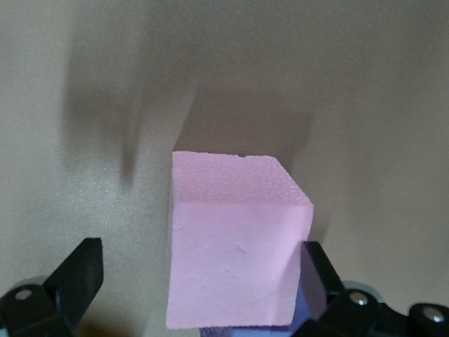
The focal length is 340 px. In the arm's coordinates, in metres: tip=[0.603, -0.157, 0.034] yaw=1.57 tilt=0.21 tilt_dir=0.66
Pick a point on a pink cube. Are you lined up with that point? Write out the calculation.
Pink cube: at (233, 250)
Where the gripper would land: (202, 259)
Error right in the image ~ 0.013 m
Error up in the image ~ 0.015 m
Image right, in the arm's axes = (cos(yaw), sin(yaw)) = (cos(1.57), sin(1.57)) = (0.001, 1.000)
Image up, in the arm's axes = (-sin(yaw), cos(yaw)) = (-1.000, 0.001)
Move = error right * image right + error up * image up = 0.013 * (0.001, 1.000) + 0.015 * (-1.000, 0.001) = (-0.015, 0.013) m
Target = tip + move = (0.603, -0.157) + (-0.015, 0.013) = (0.588, -0.144) m
Distance to move = sqrt((-0.015)**2 + 0.013**2) = 0.01985 m
Lined up (within 0.02 m)? 0.01985 < 0.02, so yes
